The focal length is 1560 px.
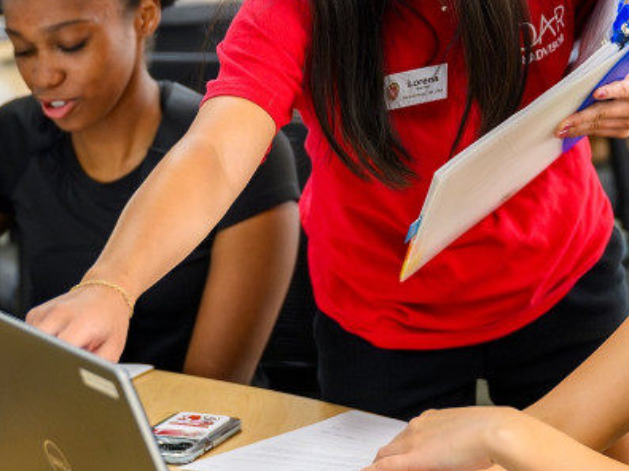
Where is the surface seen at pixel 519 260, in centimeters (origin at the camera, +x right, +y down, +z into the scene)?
(23, 3, 177)

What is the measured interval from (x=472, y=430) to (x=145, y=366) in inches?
26.5

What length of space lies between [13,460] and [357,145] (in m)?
0.63

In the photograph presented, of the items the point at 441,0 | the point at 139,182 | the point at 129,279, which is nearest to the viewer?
the point at 129,279

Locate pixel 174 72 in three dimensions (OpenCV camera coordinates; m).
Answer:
(-0.22, -0.26, 2.46)

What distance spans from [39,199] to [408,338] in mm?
557

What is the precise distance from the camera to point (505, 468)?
4.07 ft

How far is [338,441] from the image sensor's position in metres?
1.53

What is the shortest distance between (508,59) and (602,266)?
1.15ft

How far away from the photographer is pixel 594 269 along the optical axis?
1868 mm

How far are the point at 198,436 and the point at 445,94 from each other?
454 mm

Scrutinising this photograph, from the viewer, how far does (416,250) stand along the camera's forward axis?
1.43 meters

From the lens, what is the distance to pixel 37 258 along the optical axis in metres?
2.06

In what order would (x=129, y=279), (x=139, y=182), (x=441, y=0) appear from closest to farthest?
(x=129, y=279), (x=441, y=0), (x=139, y=182)

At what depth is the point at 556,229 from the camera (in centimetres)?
180

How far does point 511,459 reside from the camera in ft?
3.91

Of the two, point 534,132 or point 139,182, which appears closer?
point 534,132

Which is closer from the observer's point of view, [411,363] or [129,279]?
[129,279]

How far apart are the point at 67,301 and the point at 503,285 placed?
0.68 m

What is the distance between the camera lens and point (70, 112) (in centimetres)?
201

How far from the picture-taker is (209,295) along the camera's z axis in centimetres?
197

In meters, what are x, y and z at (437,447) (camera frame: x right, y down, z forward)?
(0.10, 0.17, 1.23)

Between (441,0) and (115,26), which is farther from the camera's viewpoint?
(115,26)
